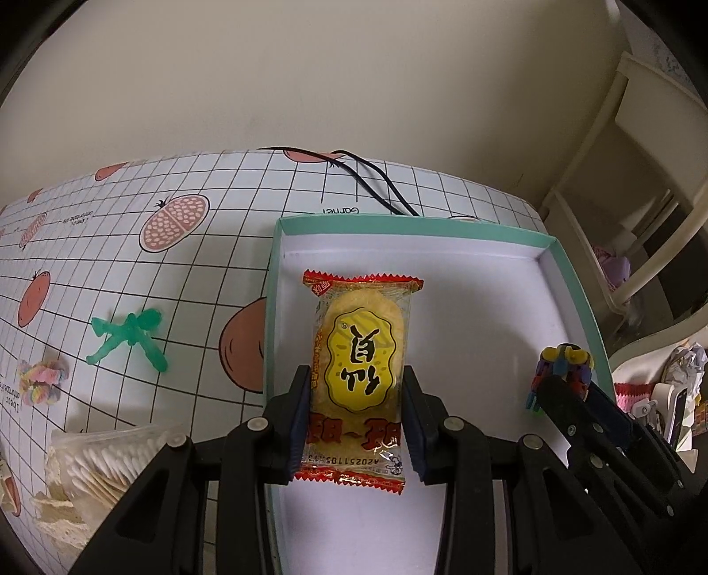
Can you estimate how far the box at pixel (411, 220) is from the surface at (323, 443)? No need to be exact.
0.14 m
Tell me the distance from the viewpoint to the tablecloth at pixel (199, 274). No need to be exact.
0.17 m
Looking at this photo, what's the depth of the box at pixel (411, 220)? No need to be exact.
0.17 m
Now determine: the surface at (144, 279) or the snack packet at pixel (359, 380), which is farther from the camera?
the surface at (144, 279)
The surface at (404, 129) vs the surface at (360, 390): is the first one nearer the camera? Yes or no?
no
